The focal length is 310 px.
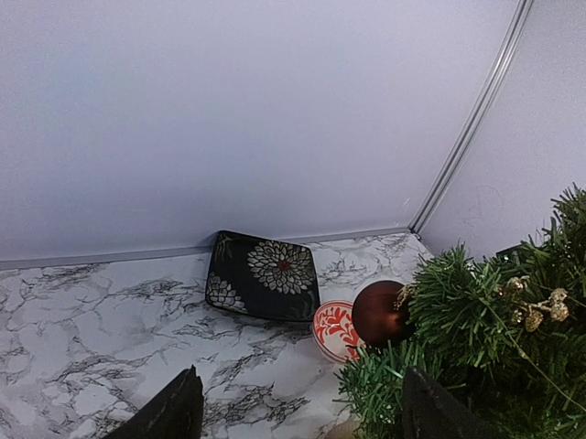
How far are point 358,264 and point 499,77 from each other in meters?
0.647

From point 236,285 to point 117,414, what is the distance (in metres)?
0.289

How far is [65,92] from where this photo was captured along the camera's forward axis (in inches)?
12.16

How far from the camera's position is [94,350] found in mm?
337

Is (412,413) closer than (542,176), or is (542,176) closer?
(412,413)

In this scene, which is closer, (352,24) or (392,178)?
(352,24)

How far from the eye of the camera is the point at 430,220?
3.015 ft

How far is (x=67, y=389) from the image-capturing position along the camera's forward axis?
0.913ft

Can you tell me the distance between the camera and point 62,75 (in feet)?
0.961

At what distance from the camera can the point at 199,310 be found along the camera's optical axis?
0.459 m

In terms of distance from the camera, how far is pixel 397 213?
2.837ft

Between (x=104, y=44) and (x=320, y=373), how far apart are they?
0.559 metres

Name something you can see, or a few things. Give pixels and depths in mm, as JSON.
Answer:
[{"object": "plate", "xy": [264, 274], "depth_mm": 559}, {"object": "disc", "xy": [334, 326], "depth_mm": 490}, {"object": "ball", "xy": [381, 313], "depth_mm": 189}]

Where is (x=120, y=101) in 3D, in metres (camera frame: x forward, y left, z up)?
(0.360, 0.250, 0.173)

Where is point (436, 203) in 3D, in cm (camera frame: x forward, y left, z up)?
(88.6, -42.3, 6.8)

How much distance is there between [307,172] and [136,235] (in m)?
0.350

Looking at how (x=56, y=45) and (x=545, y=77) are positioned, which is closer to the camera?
(x=56, y=45)

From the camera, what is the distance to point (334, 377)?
1.419ft
